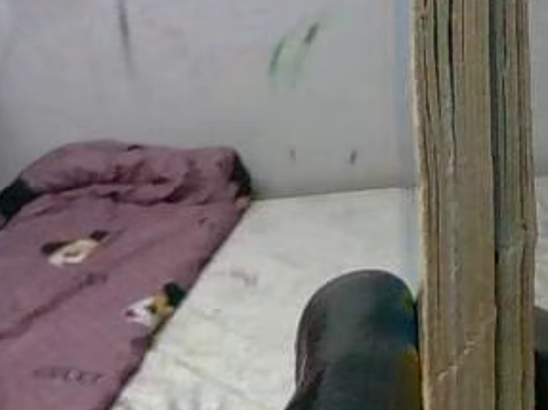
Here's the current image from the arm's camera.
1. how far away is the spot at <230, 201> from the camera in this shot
146.9cm
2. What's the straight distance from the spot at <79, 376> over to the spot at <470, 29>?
97.3cm
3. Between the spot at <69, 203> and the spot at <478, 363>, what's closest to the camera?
the spot at <478, 363>
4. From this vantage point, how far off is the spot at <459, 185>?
6.4cm
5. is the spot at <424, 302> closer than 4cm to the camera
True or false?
false
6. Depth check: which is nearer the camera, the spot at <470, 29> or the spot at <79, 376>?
the spot at <470, 29>
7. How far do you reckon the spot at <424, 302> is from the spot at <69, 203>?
153.4cm
